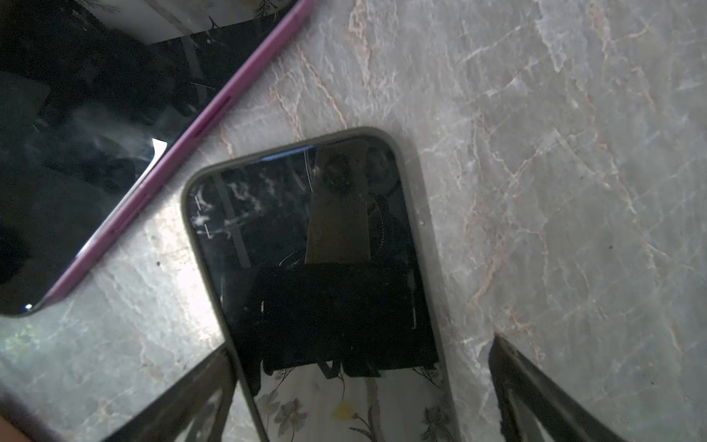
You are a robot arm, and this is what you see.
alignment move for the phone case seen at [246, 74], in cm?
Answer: 3.6 left, 8.8 up
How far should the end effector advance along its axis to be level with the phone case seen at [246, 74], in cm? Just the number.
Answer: 2.9
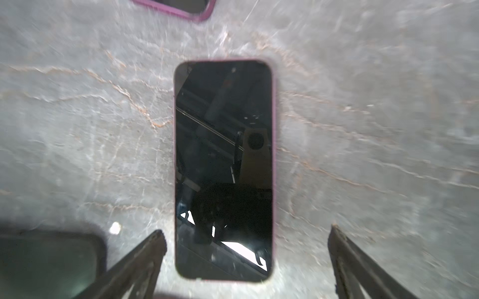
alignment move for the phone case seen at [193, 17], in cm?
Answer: 3.6 left, 10.9 up
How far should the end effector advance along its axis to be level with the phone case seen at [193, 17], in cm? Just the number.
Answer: 8.9
